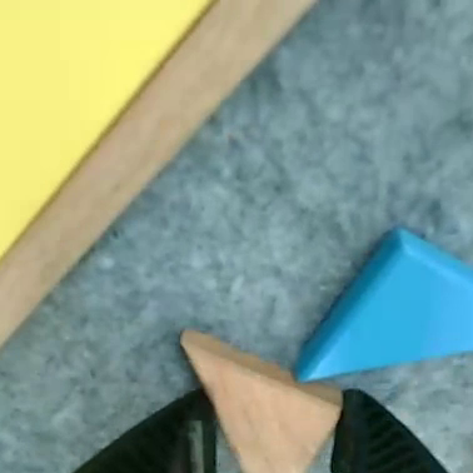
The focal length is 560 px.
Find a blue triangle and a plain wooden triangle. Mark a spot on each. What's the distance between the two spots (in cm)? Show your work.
Blue triangle: at (417, 305), depth ≈ 9.6 cm
Plain wooden triangle: at (278, 419), depth ≈ 11.0 cm
Difference across the image ≈ 3.2 cm
Depth difference = 11.0 − 9.6 = 1.4 cm
Total distance = √(difference across the image² + depth difference²) = √(3.2² + 1.4²) = 3.5 cm
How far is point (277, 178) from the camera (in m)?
0.096
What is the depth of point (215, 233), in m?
0.102
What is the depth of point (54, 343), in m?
0.114
